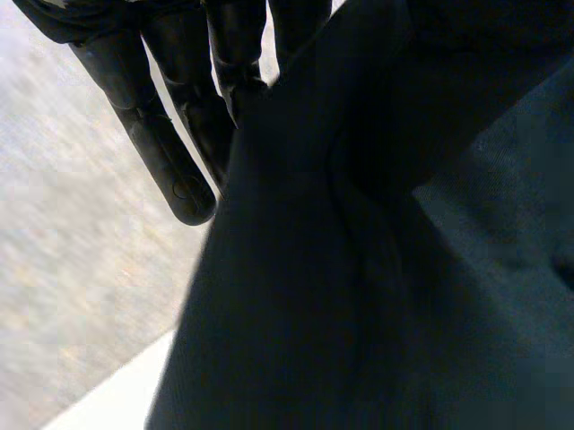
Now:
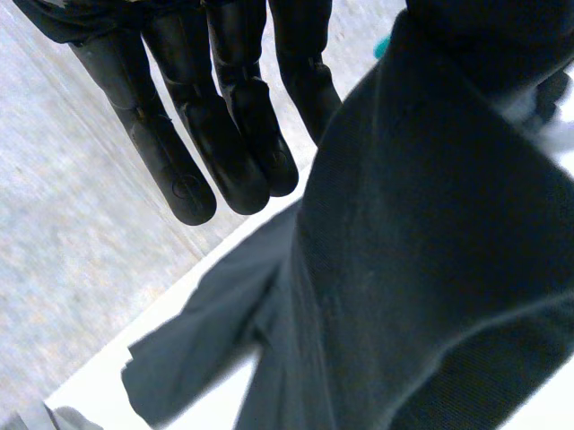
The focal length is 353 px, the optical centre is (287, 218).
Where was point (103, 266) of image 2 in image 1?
[144, 264]
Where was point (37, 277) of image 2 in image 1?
[70, 269]
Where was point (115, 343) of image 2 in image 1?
[147, 356]
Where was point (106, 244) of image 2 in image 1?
[150, 239]
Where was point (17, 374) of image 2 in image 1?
[35, 379]
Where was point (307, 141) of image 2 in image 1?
hidden
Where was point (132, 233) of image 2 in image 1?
[180, 230]
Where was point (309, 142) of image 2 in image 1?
hidden
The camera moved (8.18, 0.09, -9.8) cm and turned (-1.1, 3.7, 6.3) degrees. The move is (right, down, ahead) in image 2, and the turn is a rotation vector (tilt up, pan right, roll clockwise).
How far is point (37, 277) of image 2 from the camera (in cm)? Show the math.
Same point in image 1: (70, 269)
Lens distortion: small
With the camera's turn undone = (70, 269) rotated by (1.1, -3.7, -6.3) degrees = (45, 290)
Parallax in y = 290 − 277 = 13 px
Pixels from centre = 290 − 218 = 72 px
Depth = (focal length × move down − pixels from centre × move ahead) ÷ parallax = (353 × 0.09 − 72 × (-9.8)) ÷ 13 = (31.77 − (-705.6)) ÷ 13 = 737.37 ÷ 13 = 56.7 cm
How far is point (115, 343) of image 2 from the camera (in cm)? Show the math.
Same point in image 1: (147, 356)
Lens distortion: small
With the camera's turn undone = (147, 356) rotated by (1.1, -3.7, -6.3) degrees = (137, 368)
Parallax in y = 368 − 343 = 25 px
Pixels from centre = 368 − 218 = 150 px
Depth = (focal length × move down − pixels from centre × move ahead) ÷ parallax = (353 × 0.09 − 150 × (-9.8)) ÷ 25 = (31.77 − (-1470)) ÷ 25 = 1501.77 ÷ 25 = 60.1 cm
